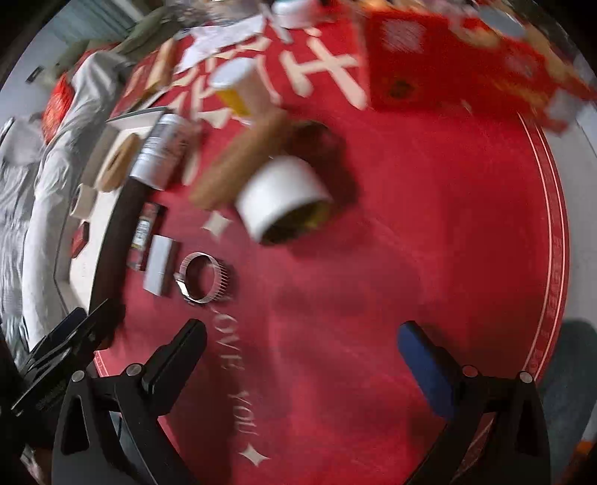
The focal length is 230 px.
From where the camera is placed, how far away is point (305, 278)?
5.72 inches

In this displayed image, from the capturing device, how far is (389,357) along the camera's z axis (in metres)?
0.125

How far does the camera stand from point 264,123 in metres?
0.109

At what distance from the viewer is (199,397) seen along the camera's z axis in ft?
0.495

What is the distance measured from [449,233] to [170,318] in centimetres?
22.2

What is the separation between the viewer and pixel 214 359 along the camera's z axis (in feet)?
0.499

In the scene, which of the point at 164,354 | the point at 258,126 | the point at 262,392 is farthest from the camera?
the point at 262,392

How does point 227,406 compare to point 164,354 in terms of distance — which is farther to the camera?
point 227,406

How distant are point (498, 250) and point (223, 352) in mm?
209

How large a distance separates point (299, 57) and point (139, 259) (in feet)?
0.873

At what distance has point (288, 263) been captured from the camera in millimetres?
150

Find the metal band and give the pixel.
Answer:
[203,276]

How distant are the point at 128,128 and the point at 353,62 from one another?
32.7cm

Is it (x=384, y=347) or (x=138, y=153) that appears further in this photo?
(x=138, y=153)

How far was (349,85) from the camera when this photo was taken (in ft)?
0.529

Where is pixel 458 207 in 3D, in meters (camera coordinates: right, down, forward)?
(0.106, -0.032, 0.127)

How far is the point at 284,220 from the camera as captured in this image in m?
0.146

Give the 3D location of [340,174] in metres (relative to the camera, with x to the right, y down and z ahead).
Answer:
(0.027, -0.055, 0.150)
